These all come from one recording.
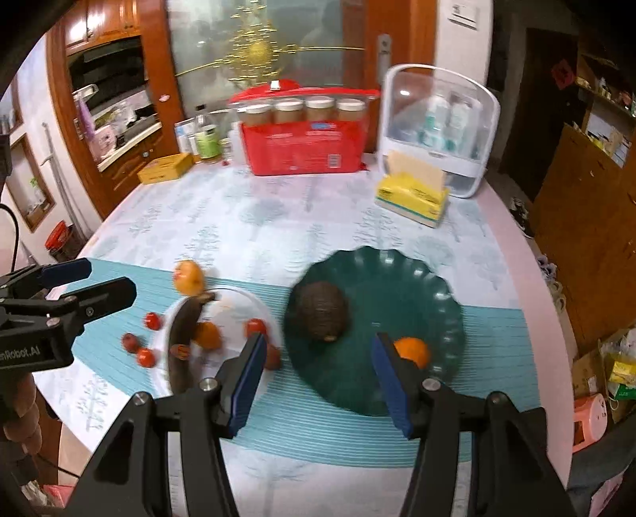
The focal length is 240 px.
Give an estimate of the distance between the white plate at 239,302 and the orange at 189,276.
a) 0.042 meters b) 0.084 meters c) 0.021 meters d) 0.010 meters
b
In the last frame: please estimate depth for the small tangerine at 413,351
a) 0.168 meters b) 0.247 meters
b
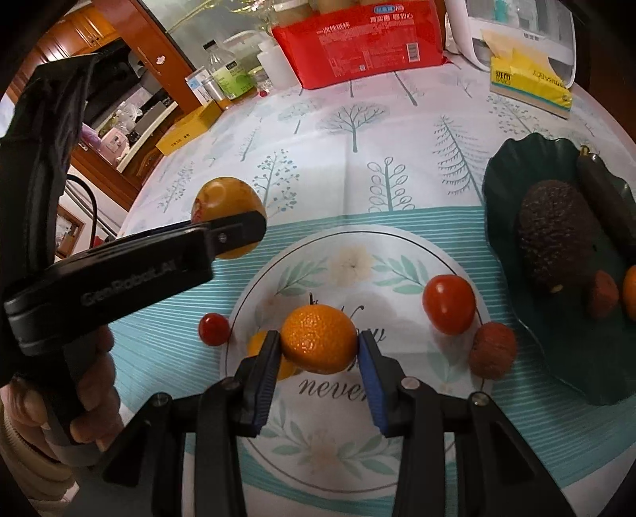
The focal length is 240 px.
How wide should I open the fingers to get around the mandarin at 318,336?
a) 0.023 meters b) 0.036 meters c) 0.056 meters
b
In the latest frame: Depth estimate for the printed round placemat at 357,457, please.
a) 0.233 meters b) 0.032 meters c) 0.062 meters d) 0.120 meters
d
